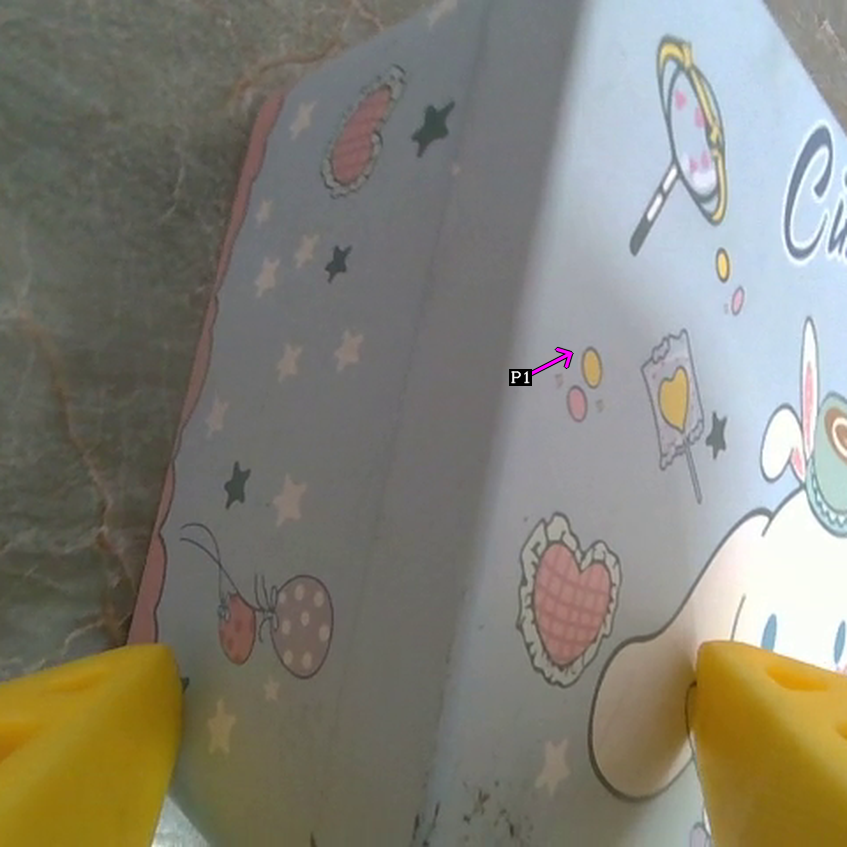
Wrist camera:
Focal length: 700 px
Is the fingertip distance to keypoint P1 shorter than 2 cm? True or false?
False.
